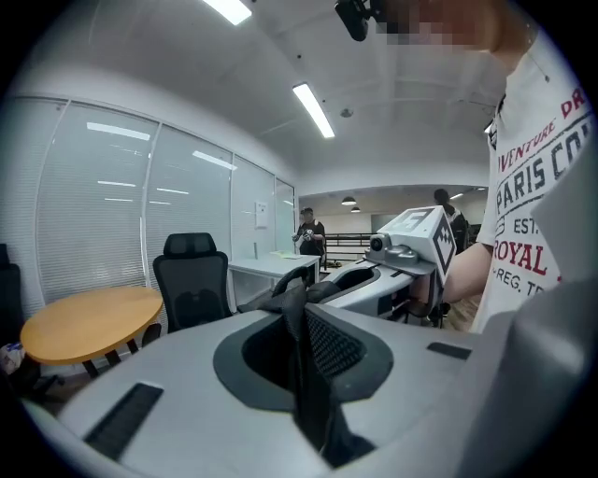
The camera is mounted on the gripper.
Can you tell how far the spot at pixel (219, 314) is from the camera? 2.8 feet
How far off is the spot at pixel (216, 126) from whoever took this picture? 4.9 feet
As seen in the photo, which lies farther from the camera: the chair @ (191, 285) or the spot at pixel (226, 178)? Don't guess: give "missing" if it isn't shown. the spot at pixel (226, 178)
